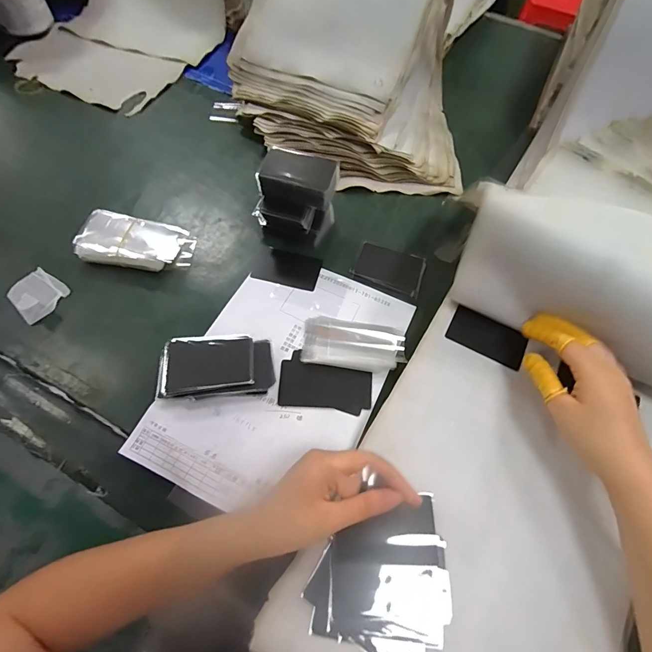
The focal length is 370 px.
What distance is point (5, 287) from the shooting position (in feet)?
1.49

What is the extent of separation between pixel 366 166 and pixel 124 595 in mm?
560

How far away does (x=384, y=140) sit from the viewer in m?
0.56

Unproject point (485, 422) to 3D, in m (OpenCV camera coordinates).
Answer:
(0.160, 0.096, 0.368)

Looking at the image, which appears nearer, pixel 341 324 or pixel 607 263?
pixel 607 263

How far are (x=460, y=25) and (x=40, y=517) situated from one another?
1502 millimetres

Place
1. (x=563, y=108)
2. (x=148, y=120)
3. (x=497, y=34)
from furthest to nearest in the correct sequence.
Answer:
(x=497, y=34)
(x=148, y=120)
(x=563, y=108)

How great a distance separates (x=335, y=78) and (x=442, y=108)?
0.22m

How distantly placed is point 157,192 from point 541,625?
2.112 feet

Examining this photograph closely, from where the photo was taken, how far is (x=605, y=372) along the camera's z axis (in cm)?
31.4

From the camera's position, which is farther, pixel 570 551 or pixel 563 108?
pixel 563 108

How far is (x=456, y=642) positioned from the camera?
0.28m

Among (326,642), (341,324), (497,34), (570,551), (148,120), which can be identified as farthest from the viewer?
(497,34)

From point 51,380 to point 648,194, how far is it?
760mm

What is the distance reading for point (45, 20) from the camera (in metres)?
0.73

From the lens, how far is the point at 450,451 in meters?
0.36

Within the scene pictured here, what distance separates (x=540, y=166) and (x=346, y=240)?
0.963 feet

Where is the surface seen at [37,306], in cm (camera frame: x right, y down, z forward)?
(-32.6, -2.2, 43.3)

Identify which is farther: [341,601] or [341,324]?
[341,324]

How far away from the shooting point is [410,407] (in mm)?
375

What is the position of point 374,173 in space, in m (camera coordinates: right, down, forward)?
(0.074, -0.228, 0.557)

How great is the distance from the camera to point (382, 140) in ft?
1.84

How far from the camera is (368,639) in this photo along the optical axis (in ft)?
0.92
